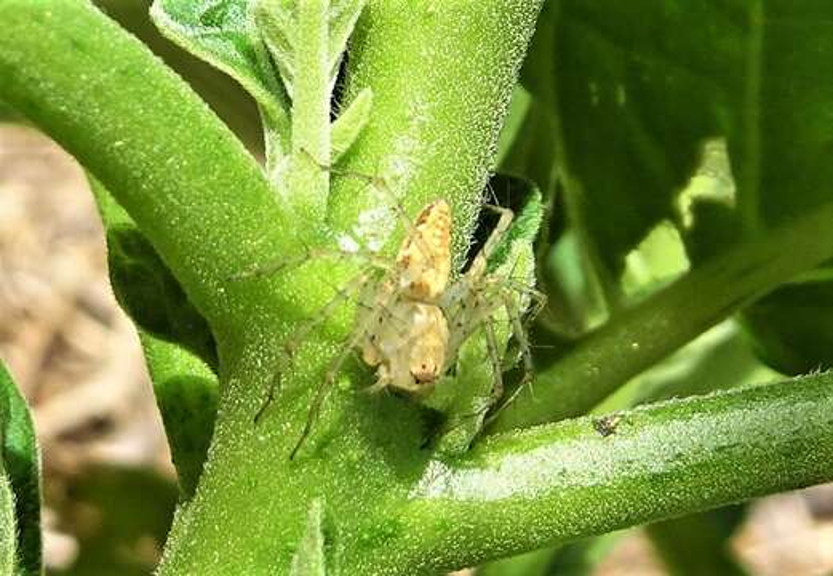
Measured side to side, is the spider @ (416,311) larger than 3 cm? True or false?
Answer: False.
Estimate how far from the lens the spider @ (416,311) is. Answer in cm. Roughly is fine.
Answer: About 11 cm.
